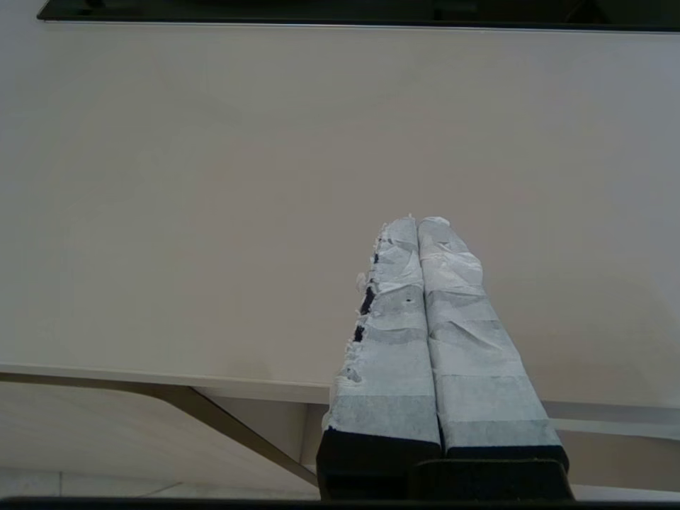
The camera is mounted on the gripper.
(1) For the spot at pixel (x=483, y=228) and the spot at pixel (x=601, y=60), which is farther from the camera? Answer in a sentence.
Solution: The spot at pixel (x=601, y=60) sits farther back.
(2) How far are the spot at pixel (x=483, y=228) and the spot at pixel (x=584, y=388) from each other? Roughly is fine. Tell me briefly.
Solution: ~96 millimeters
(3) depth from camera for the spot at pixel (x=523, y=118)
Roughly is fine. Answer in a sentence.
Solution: The depth is 292 millimeters.
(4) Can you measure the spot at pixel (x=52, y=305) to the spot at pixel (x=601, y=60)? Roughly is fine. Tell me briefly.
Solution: About 378 millimeters apart.
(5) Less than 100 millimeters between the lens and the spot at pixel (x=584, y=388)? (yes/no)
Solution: no
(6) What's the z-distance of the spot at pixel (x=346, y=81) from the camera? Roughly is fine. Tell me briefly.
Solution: 323 millimeters.
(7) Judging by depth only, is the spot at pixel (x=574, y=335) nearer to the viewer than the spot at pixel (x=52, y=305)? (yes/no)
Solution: yes
